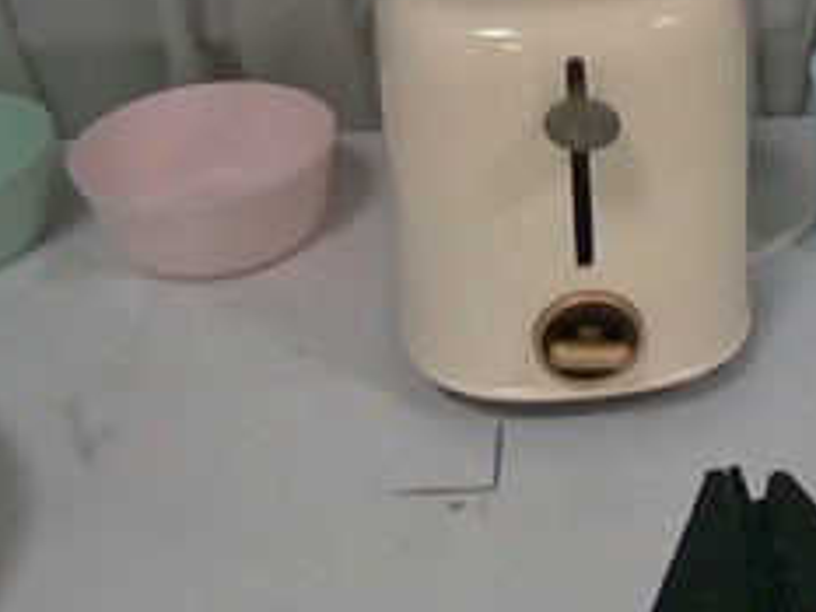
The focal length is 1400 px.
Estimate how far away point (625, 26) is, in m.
0.45
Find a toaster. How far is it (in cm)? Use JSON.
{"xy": [565, 99], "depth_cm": 45.4}
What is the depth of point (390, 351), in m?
0.56
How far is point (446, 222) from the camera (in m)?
0.48
